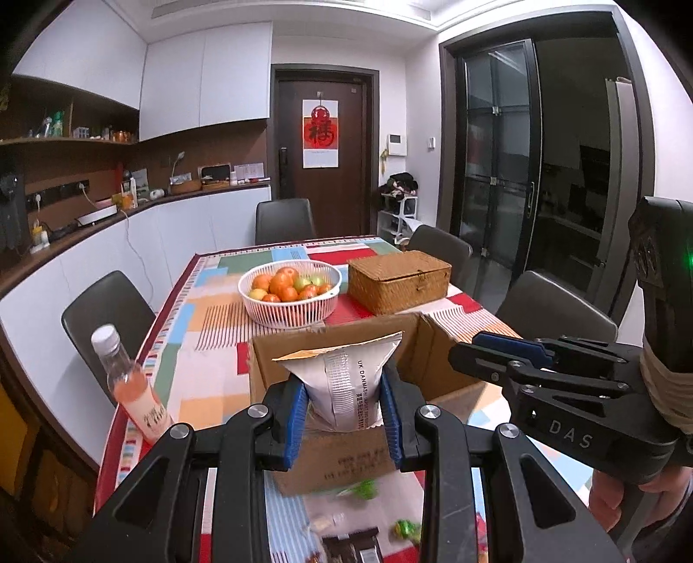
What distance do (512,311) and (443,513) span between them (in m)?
0.789

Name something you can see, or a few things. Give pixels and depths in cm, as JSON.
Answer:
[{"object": "wicker box", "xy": [399, 282], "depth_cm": 62.3}, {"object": "open cardboard box", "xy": [347, 459], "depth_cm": 23.0}, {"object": "silver snack bag", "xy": [347, 386], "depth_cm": 9.9}, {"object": "pink drink bottle", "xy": [134, 390], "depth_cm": 25.6}, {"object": "white fruit basket", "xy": [290, 292], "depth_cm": 58.7}]

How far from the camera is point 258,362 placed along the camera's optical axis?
322 mm

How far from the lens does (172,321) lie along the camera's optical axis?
1.956 feet

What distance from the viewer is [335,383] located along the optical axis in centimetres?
9.8

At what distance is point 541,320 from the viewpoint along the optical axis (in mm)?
581

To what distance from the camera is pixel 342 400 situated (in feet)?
0.321

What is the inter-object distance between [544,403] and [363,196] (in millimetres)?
2670

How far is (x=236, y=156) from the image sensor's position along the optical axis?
1865mm

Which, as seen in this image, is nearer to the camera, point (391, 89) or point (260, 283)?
point (260, 283)

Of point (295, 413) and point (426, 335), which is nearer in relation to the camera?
point (295, 413)

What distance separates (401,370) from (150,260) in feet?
5.842

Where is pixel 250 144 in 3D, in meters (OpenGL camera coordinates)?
(-0.769, 1.241, -1.855)

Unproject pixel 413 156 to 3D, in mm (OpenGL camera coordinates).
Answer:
(651, 1276, -2160)

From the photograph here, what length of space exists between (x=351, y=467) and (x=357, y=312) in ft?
1.435

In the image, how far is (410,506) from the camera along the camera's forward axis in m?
0.244

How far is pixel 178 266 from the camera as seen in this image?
182.4 cm

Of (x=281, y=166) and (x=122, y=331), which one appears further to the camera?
(x=281, y=166)
